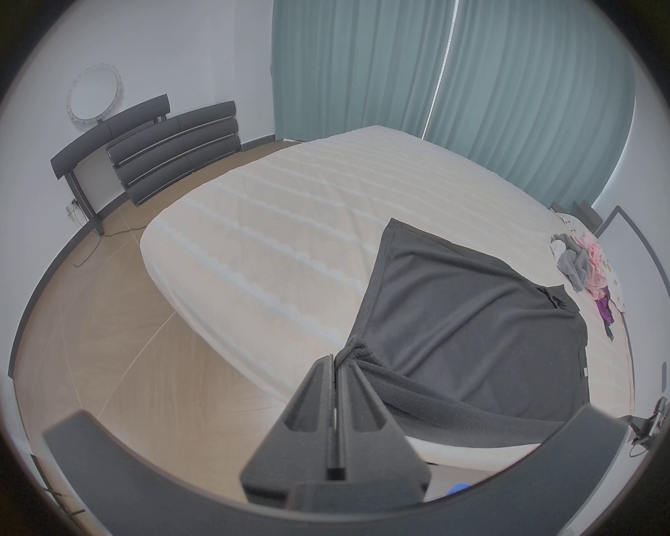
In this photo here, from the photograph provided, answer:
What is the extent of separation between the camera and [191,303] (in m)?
0.223

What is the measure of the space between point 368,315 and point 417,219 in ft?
0.827

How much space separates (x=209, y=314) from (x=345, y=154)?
602 millimetres

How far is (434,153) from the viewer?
0.784 meters

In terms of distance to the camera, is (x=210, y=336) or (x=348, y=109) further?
(x=348, y=109)

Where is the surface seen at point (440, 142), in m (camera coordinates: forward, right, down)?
(1.155, 0.847, -1.010)

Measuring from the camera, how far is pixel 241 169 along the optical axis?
41.9 cm

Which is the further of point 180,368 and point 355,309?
point 180,368

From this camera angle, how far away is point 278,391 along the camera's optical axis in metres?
0.198

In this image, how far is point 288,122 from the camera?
5.684 feet

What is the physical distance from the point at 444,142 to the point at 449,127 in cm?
12.7

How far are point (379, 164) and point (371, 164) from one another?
27 mm

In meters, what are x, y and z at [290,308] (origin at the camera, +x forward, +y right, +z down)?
(0.215, -0.053, 0.049)

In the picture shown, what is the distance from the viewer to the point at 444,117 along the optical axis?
3.322ft

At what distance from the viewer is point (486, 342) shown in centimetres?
19.8

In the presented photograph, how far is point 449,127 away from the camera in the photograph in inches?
41.38

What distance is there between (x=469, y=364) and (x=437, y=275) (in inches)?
5.40

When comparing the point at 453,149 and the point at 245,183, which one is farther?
the point at 453,149

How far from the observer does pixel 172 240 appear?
0.848 feet

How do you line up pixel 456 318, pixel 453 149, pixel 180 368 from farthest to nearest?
1. pixel 453 149
2. pixel 180 368
3. pixel 456 318

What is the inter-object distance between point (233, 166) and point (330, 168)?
4.890 feet

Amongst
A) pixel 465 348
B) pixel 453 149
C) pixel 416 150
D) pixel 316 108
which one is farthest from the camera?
pixel 316 108

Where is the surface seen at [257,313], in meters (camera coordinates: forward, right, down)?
(0.208, -0.093, 0.055)
